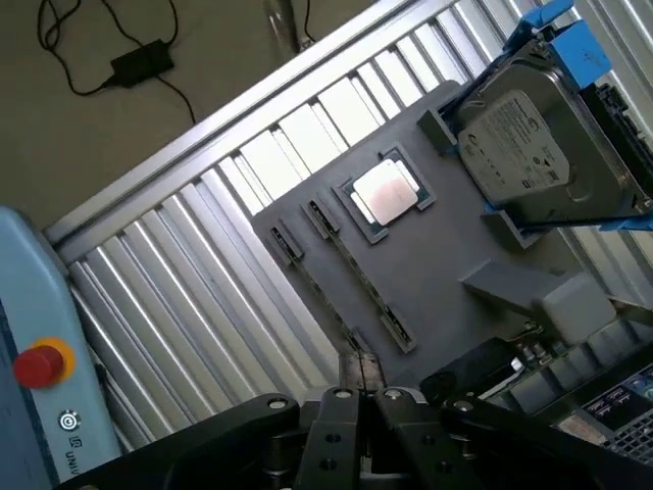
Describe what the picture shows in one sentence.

A black robot gripper is above a slatted metal table holding a grey board with computer parts, including a hard drive in a blue holder, with a light blue control unit off to the left.

What depth does the camera see the red button @ x=42, y=364 at? [inches] Number only.

11

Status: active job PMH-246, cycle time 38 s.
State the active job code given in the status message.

PMH-246

What's the z-distance of the ram @ x=318, y=293 from the camera? [inches] Number only.

13

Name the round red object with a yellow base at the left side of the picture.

an emergency stop button

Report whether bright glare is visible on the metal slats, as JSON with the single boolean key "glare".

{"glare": true}

